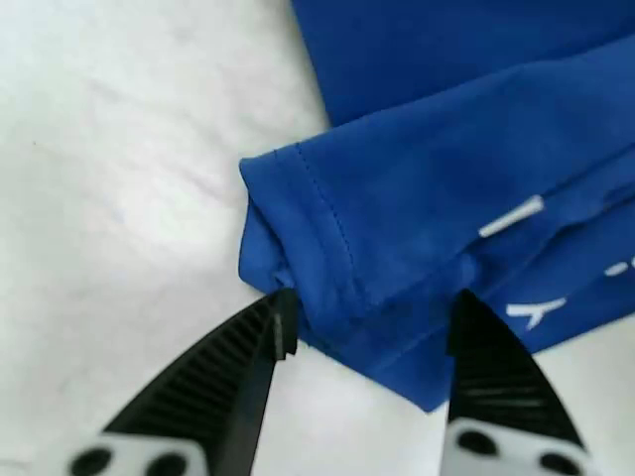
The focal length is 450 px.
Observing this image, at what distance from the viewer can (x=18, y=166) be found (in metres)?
0.165

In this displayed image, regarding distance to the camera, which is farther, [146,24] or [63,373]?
[63,373]

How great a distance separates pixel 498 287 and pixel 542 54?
0.074 meters

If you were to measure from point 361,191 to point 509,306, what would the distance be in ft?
0.212

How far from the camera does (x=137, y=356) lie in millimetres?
181

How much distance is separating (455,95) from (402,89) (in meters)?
0.017

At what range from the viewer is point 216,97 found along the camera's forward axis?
150mm

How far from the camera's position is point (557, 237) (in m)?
0.147

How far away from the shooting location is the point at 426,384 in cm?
16.3

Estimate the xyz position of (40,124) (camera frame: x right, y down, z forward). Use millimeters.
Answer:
(-98, -40, 160)

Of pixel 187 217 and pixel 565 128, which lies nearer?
pixel 565 128

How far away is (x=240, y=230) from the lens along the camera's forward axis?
0.162m

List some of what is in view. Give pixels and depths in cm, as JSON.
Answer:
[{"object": "blue shirt", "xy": [446, 198], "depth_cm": 14.4}]

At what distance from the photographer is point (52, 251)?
173 mm

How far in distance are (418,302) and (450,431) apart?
77 mm

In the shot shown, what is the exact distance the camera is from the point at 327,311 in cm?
15.4

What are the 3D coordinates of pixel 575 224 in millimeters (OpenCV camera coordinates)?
(83, -4, 144)

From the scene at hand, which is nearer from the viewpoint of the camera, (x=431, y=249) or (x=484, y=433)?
(x=484, y=433)
